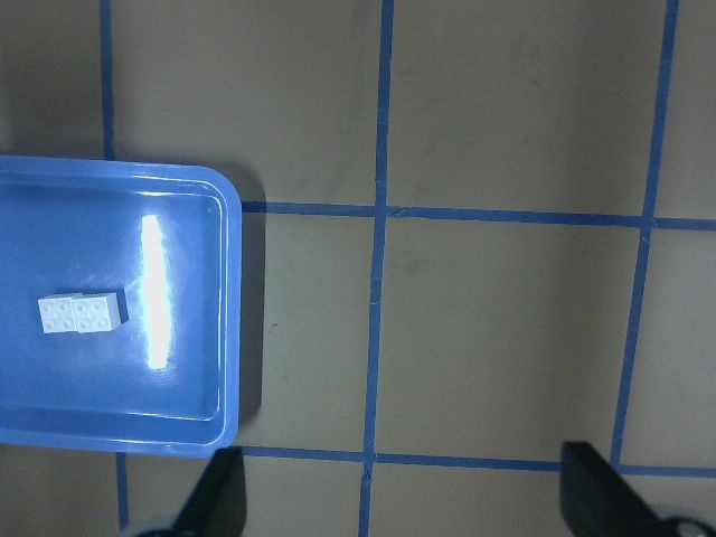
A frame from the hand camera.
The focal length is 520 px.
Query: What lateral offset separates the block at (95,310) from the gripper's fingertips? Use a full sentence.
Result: The TCP must translate sideways to align with the block at (95,310), by 253 millimetres to the left.
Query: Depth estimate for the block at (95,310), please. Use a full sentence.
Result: The camera is separated from the block at (95,310) by 472 millimetres.
